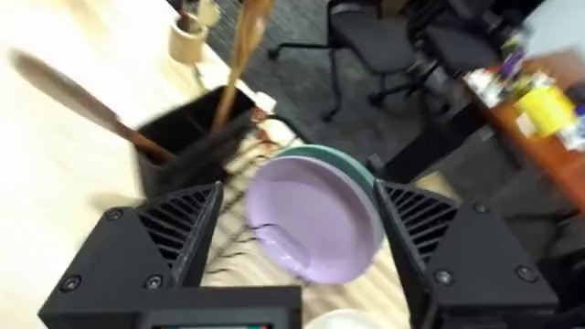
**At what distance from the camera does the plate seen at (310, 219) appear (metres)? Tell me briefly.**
Depth: 0.424 metres.

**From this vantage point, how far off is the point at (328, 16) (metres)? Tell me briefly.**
Looks like 1.855 metres.

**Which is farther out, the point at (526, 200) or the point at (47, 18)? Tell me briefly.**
the point at (526, 200)

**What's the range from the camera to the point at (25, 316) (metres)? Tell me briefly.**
Depth: 0.331 metres.

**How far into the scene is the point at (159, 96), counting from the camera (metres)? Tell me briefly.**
Maybe 0.525 metres.

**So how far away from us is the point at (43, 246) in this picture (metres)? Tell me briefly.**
Maybe 0.365 metres.

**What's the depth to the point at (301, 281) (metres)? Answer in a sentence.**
The point at (301, 281) sits about 0.455 metres away.

